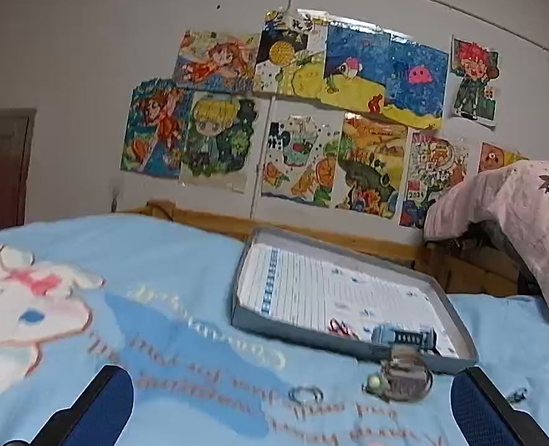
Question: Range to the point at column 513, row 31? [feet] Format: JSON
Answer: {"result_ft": 4}

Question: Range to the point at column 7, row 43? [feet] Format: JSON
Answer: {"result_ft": 4}

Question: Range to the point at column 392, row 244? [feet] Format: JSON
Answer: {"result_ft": 5}

